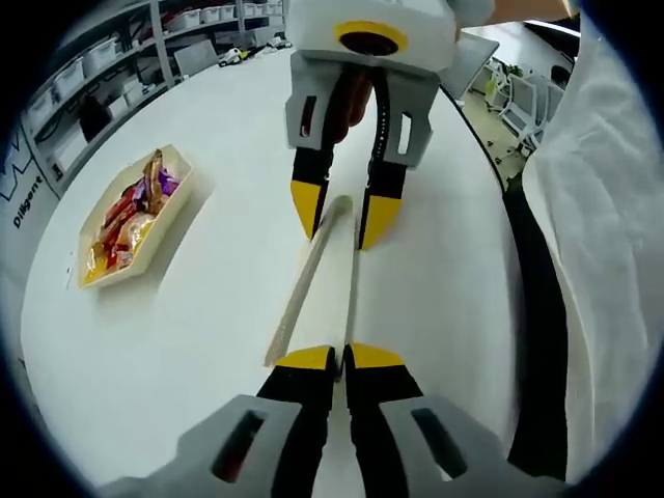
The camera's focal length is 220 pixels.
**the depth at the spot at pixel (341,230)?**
The depth is 17.3 centimetres.

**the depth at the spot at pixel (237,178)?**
The depth is 21.0 centimetres.

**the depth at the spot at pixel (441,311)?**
The depth is 14.3 centimetres.

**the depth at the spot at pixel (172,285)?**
The depth is 14.6 centimetres.

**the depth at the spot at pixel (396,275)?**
The depth is 15.8 centimetres.

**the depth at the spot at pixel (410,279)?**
The depth is 15.6 centimetres.

